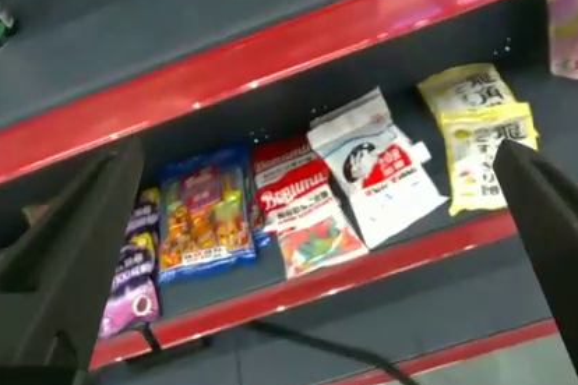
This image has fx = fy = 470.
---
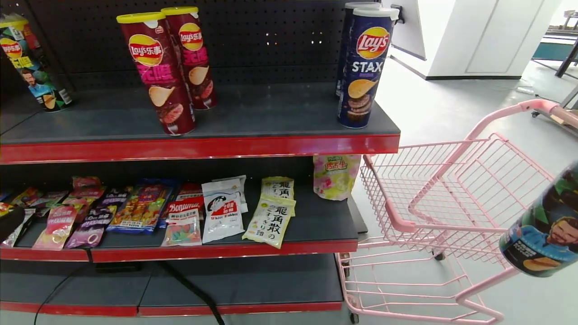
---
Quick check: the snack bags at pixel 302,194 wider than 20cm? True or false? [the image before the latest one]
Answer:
false
